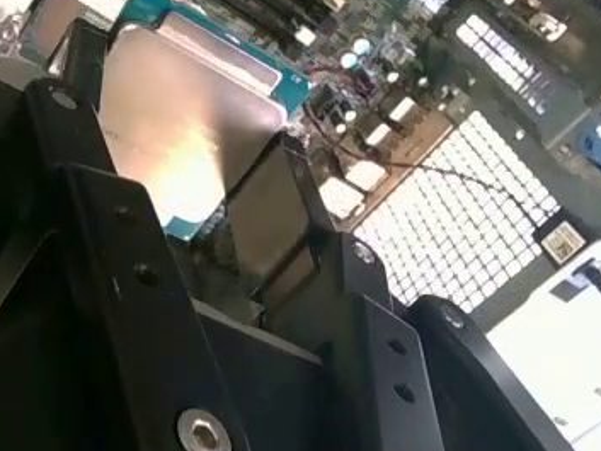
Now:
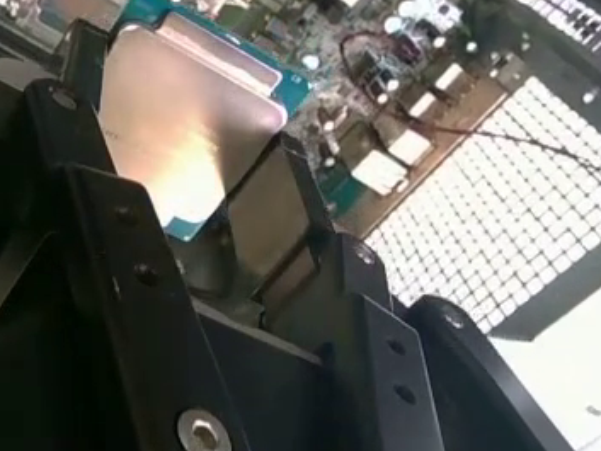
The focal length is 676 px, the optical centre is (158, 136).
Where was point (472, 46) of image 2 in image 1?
[423, 81]
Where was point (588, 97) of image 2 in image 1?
[519, 135]
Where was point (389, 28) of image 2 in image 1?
[345, 63]
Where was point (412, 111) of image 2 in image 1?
[369, 140]
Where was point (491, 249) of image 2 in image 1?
[431, 272]
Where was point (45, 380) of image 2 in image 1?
on the gripper
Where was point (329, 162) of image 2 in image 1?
hidden
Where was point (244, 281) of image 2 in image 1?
on the gripper
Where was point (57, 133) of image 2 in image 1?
on the gripper
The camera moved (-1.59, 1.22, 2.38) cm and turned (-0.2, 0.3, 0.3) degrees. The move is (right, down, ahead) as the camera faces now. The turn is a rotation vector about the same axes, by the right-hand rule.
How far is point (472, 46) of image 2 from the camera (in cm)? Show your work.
Match in image 1: (423, 81)
Lens distortion: small
With the camera's turn undone = (423, 81) rotated by (0.2, -0.3, -0.3) degrees = (419, 77)
Parallax in x = 419 − 472 = -53 px
Pixels from centre = 419 − 158 = 261 px
Depth = (focal length × move right − pixels from centre × move ahead) / parallax = (676 × (-1.59) − 261 × 2.38) / (-53) = (-1074.84 − 621.18) / (-53) = -1696.02 / (-53) = 32.0 cm
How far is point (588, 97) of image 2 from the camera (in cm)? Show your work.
Match in image 1: (519, 135)
Lens distortion: small
With the camera's turn undone = (519, 135) rotated by (0.2, -0.3, -0.3) degrees = (514, 131)
Parallax in x = 514 − 588 = -74 px
Pixels from centre = 514 − 158 = 356 px
Depth = (focal length × move right − pixels from centre × move ahead) / parallax = (676 × (-1.59) − 356 × 2.38) / (-74) = (-1074.84 − 847.28) / (-74) = -1922.12 / (-74) = 26.0 cm
